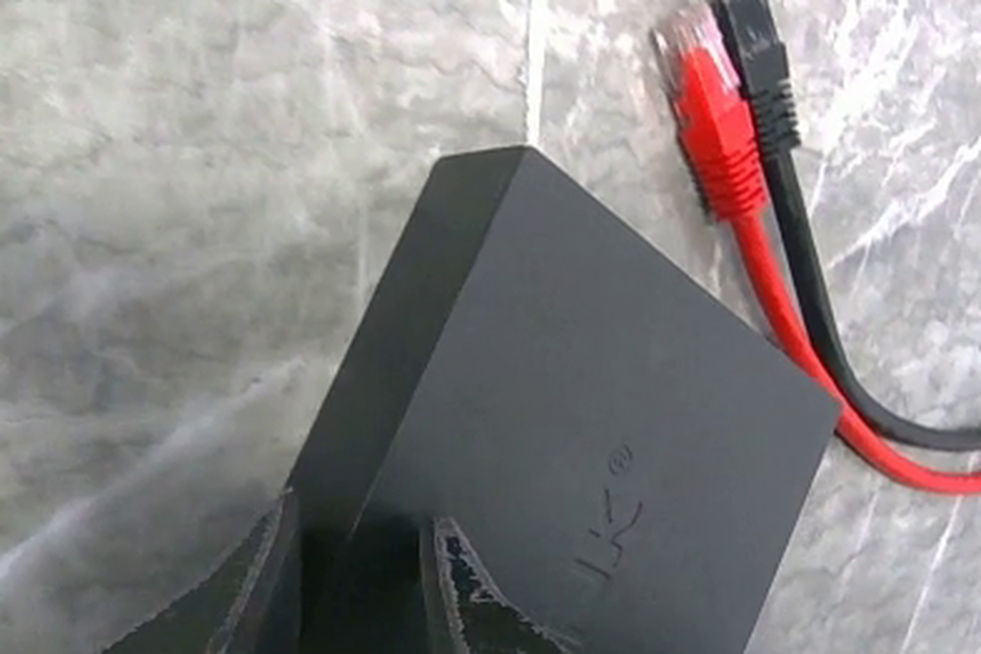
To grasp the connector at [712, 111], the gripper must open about 1.5 cm.
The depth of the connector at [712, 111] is 19.4 cm.
